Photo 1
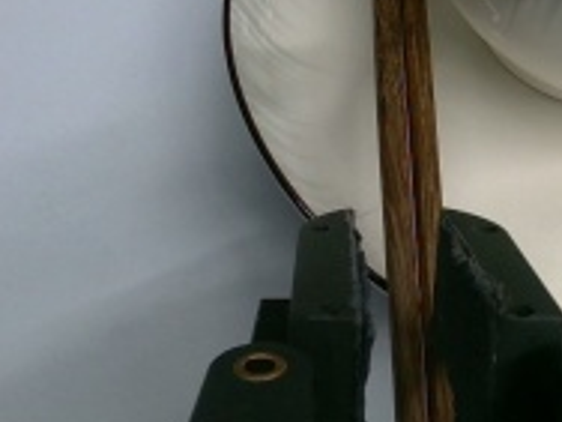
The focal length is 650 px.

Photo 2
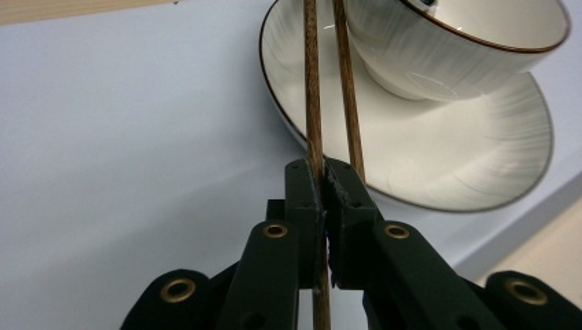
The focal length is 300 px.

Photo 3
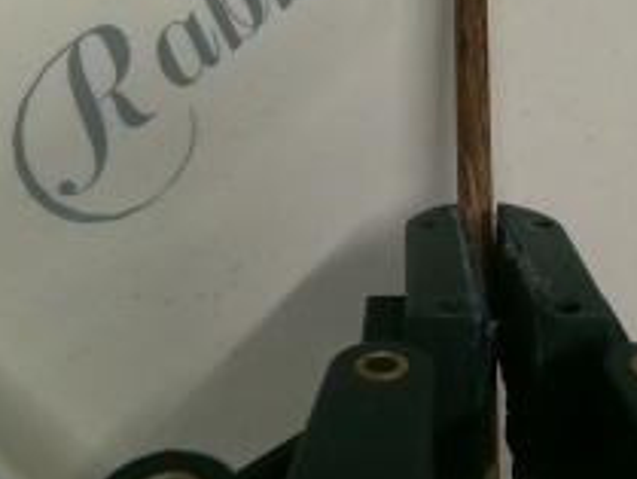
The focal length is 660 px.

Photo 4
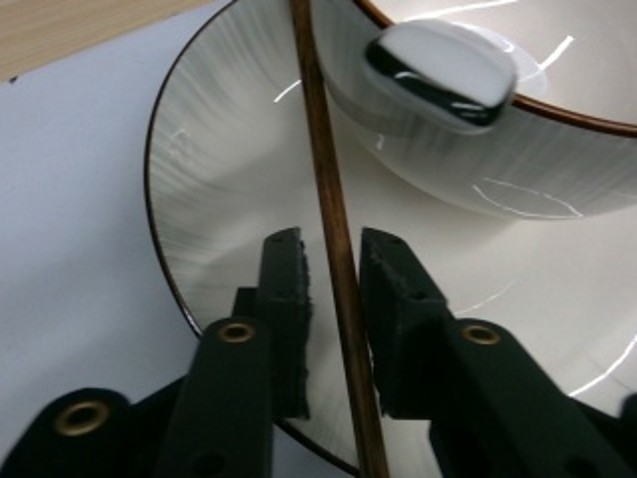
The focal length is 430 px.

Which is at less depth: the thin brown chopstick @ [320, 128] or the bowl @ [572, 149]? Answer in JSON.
{"estimate": "bowl"}
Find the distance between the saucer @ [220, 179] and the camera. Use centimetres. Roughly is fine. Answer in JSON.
{"estimate_cm": 13}
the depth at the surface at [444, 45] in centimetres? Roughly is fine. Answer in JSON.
{"estimate_cm": 5}
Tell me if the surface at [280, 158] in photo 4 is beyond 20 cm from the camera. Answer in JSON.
{"estimate": false}
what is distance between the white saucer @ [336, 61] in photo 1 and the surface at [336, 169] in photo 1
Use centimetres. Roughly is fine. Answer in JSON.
{"estimate_cm": 4}
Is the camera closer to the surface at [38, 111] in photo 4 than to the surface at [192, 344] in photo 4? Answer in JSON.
{"estimate": false}
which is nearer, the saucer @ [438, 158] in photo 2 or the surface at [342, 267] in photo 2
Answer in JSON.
{"estimate": "surface at [342, 267] in photo 2"}
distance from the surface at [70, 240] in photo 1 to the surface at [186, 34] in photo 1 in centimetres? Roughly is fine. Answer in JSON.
{"estimate_cm": 7}
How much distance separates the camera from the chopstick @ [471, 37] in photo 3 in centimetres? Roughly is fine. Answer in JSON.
{"estimate_cm": 13}
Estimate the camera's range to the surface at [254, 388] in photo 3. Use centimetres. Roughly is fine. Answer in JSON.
{"estimate_cm": 11}
